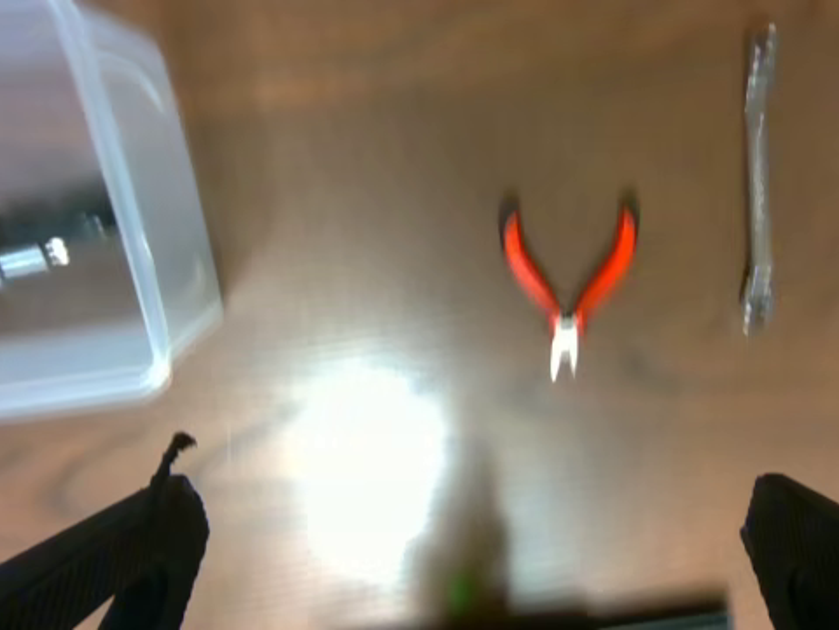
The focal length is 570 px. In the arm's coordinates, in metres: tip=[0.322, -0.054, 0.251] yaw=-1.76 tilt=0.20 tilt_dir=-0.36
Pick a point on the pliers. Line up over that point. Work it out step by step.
Pliers: pixel (570, 317)
Where the gripper would land: (458, 269)
Gap right in the image ≈ 0.070 m
Gap up in the image ≈ -0.030 m
Image right, in the arm's axes = (cos(yaw), sin(yaw)) = (cos(-1.76), sin(-1.76)) = (-0.188, -0.982)
Image up, in the arm's axes = (-sin(yaw), cos(yaw)) = (0.982, -0.188)
Move = gap right · image right + gap up · image up = 0.070 · (-0.188, -0.982) + (-0.030) · (0.982, -0.188) = (-0.043, -0.063) m
Target = tip + move = (0.322, -0.054) + (-0.043, -0.063) = (0.279, -0.117) m
Distance to move = √((-0.043)² + (-0.063)²) = 0.076 m
Lined up to begin with (within 0.02 m)? 0.076 ≥ 0.02, so no
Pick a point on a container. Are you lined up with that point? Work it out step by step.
Container: pixel (46, 104)
Where the gripper would land: (458, 269)
Gap right in the image ≈ -0.239 m
Gap up in the image ≈ 0.097 m
Image right, in the arm's axes = (cos(yaw), sin(yaw)) = (cos(-1.76), sin(-1.76)) = (-0.188, -0.982)
Image up, in the arm's axes = (-sin(yaw), cos(yaw)) = (0.982, -0.188)
Move = gap right · image right + gap up · image up = -0.239 · (-0.188, -0.982) + 0.097 · (0.982, -0.188) = (0.140, 0.216) m
Target = tip + move = (0.322, -0.054) + (0.140, 0.216) = (0.462, 0.162) m
Distance to move = √(0.140² + 0.216²) = 0.257 m
Lined up (within 0.02 m)? 0.257 ≥ 0.02, so no
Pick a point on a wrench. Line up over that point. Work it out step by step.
Wrench: pixel (764, 37)
Where the gripper would land: (458, 269)
Gap right in the image ≈ 0.172 m
Gap up in the image ≈ 0.133 m
Image right, in the arm's axes = (cos(yaw), sin(yaw)) = (cos(-1.76), sin(-1.76)) = (-0.188, -0.982)
Image up, in the arm's axes = (-sin(yaw), cos(yaw)) = (0.982, -0.188)
Move = gap right · image right + gap up · image up = 0.172 · (-0.188, -0.982) + 0.133 · (0.982, -0.188) = (0.098, -0.194) m
Target = tip + move = (0.322, -0.054) + (0.098, -0.194) = (0.420, -0.248) m
Distance to move = √(0.098² + (-0.194)²) = 0.217 m
Lined up to begin with (within 0.02 m)? 0.217 ≥ 0.02, so no
